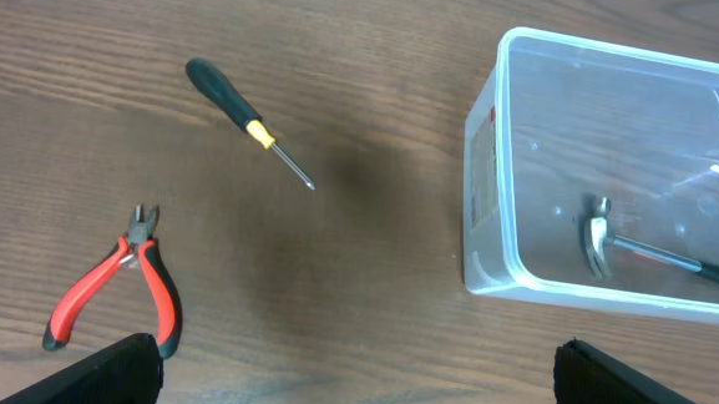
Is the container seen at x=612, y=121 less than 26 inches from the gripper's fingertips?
yes
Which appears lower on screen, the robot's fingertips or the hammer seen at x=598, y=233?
the robot's fingertips
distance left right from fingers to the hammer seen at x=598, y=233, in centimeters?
right: 20.3
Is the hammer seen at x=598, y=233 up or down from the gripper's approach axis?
down
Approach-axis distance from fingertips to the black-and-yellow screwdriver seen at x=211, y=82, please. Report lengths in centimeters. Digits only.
28.0
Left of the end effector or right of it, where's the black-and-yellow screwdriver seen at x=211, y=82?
left
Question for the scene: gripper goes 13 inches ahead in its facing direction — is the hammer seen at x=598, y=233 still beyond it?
no
